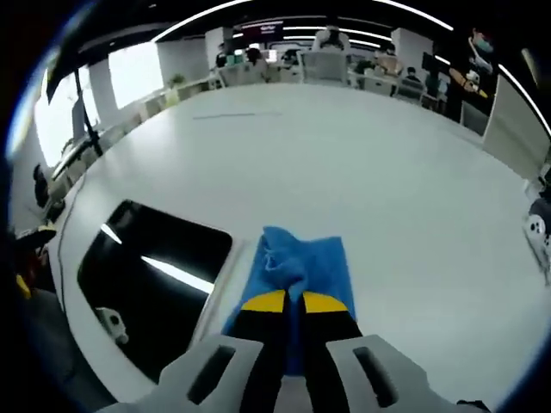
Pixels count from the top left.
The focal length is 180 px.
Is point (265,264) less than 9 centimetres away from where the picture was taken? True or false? False
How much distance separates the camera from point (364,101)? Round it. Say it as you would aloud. Fifty-three centimetres
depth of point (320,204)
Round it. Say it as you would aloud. Nineteen centimetres
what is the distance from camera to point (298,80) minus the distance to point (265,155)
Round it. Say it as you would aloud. One hundred eighty-two centimetres
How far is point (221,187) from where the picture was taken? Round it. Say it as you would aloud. Twenty-one centimetres
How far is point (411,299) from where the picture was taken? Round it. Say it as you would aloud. Eleven centimetres
